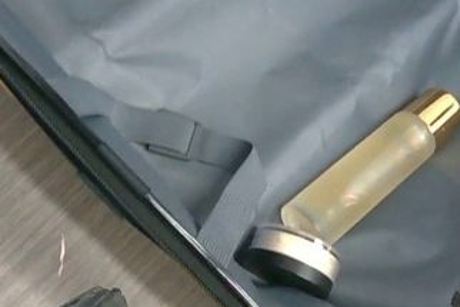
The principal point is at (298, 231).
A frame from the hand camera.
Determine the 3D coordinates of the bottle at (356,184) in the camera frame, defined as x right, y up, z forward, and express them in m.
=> 0.042, 0.034, 0.408
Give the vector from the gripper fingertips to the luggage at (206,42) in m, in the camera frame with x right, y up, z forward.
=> -0.060, 0.148, 0.233
